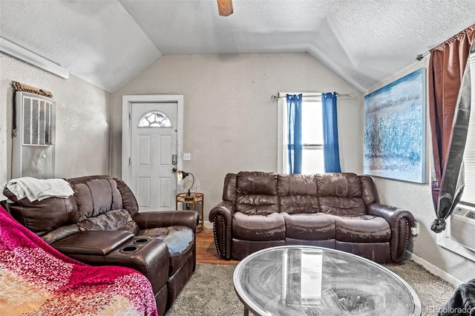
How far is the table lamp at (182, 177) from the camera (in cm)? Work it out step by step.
Endpoints: (177, 170), (190, 195)
Physical size ≈ 42.0 cm
Size in the image = sqrt((190 - 177)^2 + (195 - 170)^2) = 28 px
Focal length ≈ 230 px
Depth = focal length * physical size / size in the image = 230 * 42.0 / 28 = 345.0 cm
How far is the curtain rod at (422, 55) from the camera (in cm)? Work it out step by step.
Endpoints: (417, 60), (429, 50)
Physical size ≈ 17.2 cm
Size in the image = sqrt((429 - 417)^2 + (60 - 50)^2) = 16 px
Depth = focal length * physical size / size in the image = 230 * 17.2 / 16 = 247.2 cm
